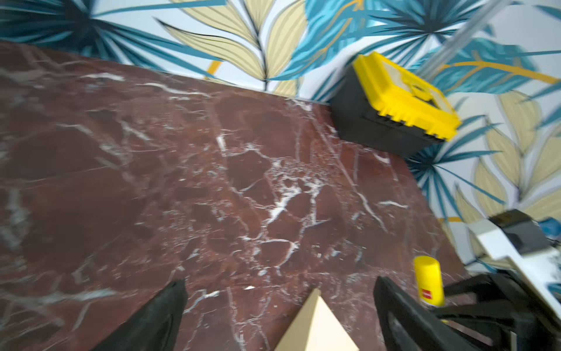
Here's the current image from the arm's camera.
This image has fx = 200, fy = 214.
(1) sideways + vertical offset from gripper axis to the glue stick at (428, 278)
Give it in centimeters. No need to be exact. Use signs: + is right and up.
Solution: 18, -12
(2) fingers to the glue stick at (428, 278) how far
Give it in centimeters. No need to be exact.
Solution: 24
